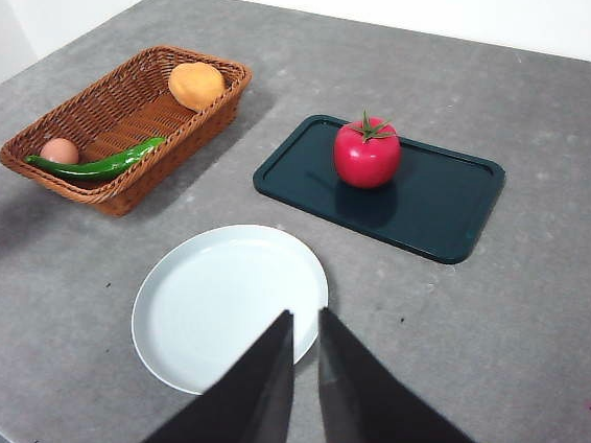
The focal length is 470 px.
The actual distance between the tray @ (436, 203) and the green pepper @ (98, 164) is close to 16 inches.
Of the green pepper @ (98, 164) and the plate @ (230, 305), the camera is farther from the green pepper.
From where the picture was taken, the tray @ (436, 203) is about 21 inches away.
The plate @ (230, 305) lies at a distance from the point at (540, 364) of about 11 inches.
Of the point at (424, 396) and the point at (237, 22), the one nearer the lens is the point at (424, 396).
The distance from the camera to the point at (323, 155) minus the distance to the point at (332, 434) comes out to 19 inches.
